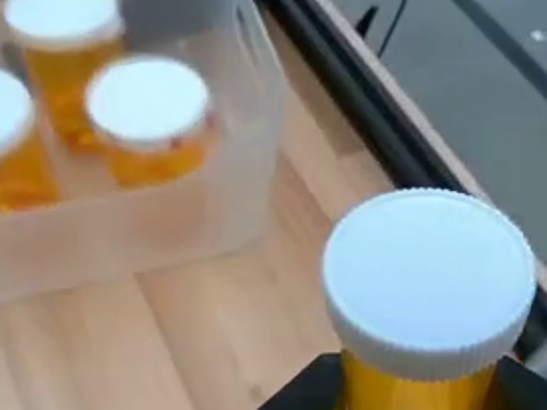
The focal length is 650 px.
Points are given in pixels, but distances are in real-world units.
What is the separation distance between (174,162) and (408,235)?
190mm

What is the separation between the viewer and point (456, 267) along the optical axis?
0.222 feet

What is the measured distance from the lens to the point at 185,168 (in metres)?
0.259

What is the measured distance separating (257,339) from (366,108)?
13.8 centimetres

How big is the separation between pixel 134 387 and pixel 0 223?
76 mm

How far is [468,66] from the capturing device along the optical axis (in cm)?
169.4

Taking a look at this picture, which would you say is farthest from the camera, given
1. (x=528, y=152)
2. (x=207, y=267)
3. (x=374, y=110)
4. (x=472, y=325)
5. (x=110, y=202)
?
(x=528, y=152)

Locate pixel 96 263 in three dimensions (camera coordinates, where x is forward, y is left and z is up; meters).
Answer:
(0.271, 0.071, -0.025)

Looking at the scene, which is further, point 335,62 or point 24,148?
point 335,62

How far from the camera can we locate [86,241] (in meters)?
0.257

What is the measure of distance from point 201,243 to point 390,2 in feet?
5.694

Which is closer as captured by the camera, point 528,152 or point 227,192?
point 227,192

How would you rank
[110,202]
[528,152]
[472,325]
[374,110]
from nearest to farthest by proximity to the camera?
1. [472,325]
2. [110,202]
3. [374,110]
4. [528,152]

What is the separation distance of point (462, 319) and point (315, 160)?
0.268 meters

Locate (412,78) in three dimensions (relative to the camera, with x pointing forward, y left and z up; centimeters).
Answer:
(166.2, -36.5, 32.5)

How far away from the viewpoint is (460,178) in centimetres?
30.1

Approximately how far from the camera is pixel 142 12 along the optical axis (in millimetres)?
336

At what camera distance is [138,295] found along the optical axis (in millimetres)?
279

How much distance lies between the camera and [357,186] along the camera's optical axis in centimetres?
31.6

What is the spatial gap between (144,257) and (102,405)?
62mm

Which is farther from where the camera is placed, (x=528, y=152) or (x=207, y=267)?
(x=528, y=152)

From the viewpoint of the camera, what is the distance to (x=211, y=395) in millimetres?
247

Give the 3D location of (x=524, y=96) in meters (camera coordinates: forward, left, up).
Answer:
(1.620, -0.652, 0.282)
